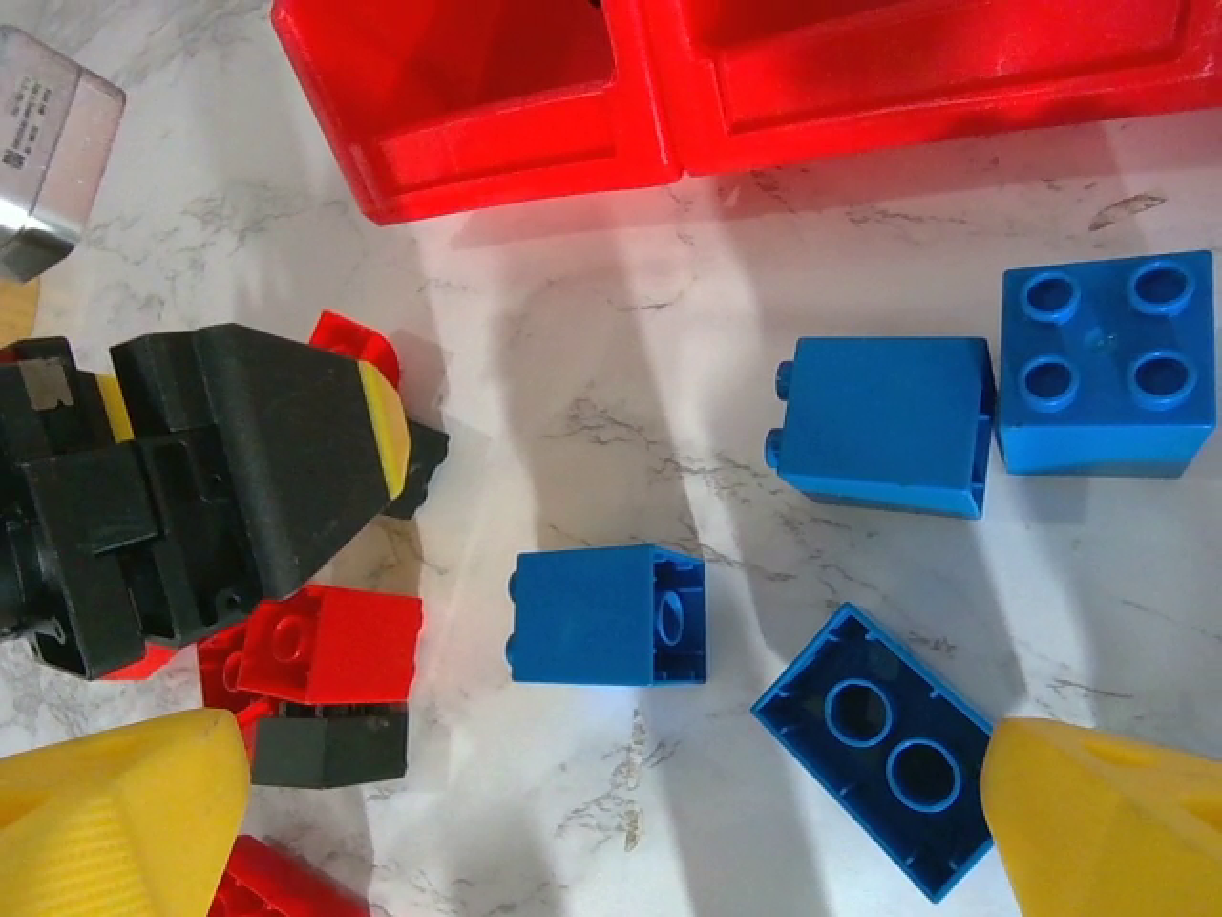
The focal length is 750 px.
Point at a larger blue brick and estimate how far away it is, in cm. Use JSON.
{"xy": [875, 726], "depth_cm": 15.3}
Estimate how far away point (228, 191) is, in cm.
36.7
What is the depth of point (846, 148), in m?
0.18
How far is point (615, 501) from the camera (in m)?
0.22
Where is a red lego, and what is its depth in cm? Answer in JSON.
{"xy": [329, 644], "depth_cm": 20.5}
